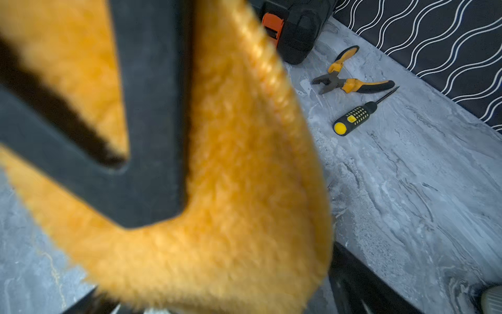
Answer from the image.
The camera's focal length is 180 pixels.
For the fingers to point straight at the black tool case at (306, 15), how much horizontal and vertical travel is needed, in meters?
Roughly 0.096 m right and 0.145 m up.
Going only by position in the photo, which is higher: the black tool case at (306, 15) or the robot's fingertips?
In the photo, the black tool case at (306, 15) appears higher than the robot's fingertips.
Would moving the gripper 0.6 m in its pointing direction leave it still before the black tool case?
Nope
